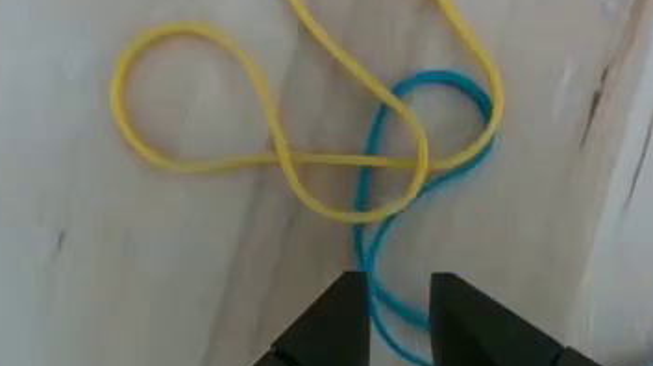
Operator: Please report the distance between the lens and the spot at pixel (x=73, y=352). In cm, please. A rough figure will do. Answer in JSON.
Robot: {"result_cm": 13}
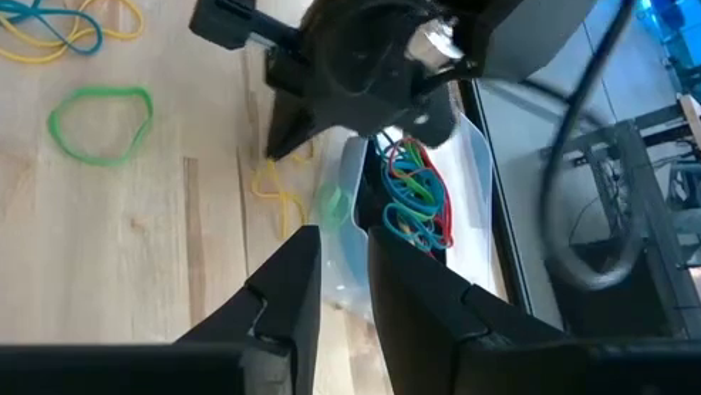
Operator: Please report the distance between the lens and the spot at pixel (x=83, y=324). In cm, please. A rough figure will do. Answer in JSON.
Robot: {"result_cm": 24}
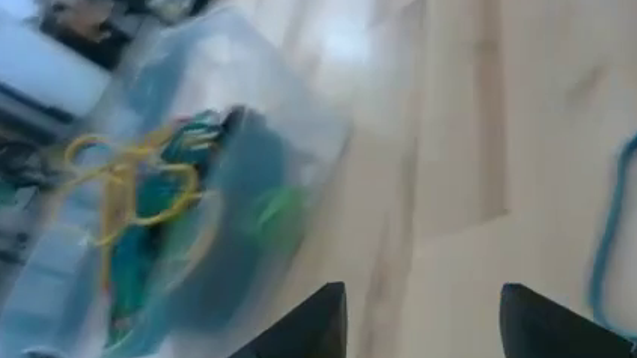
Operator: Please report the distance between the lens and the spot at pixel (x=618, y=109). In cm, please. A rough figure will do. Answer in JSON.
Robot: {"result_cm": 15}
